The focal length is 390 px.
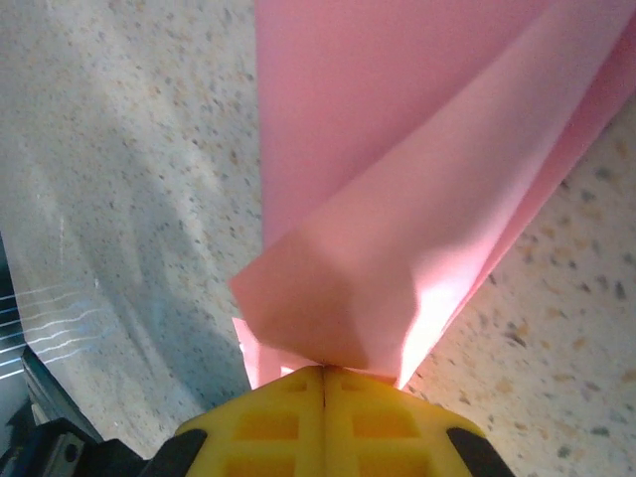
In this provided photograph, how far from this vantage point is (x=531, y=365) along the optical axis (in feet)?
0.237

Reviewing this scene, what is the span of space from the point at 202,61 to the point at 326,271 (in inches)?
3.35

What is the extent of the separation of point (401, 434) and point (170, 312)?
0.444 ft

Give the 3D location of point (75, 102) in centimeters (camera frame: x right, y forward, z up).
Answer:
(-13.5, 21.2, 7.7)

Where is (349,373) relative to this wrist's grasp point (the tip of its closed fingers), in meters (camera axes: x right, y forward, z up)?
(0.005, -0.008, 0.006)

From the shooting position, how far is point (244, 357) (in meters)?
0.134

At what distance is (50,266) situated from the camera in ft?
1.075

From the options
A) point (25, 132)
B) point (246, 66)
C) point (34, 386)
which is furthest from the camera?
point (34, 386)

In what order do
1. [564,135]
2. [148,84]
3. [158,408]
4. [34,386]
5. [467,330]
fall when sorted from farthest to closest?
[34,386]
[158,408]
[148,84]
[467,330]
[564,135]

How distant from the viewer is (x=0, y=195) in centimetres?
42.4

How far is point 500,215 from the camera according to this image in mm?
63

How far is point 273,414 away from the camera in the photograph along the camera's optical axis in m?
0.072

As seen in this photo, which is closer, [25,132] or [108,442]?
[108,442]

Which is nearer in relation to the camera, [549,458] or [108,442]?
[549,458]

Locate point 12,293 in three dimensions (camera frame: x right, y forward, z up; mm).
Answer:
(-426, 534, -71)

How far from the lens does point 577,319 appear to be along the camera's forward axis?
0.215 ft

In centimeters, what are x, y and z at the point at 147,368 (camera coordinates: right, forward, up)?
(-9.4, 21.1, -6.9)

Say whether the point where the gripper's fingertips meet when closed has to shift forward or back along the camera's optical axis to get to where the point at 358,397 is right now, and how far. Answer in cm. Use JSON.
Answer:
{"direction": "back", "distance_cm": 1.9}

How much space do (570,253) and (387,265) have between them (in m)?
0.031

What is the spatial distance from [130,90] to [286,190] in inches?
4.18

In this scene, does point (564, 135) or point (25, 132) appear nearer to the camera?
point (564, 135)

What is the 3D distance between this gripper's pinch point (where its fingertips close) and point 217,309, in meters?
0.068

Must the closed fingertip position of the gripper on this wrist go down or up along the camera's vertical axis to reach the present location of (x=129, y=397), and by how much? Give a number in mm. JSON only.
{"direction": "down", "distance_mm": 63}

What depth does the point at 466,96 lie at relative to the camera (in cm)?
6.4

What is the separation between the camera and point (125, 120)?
172mm

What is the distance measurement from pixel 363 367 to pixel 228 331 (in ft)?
0.238
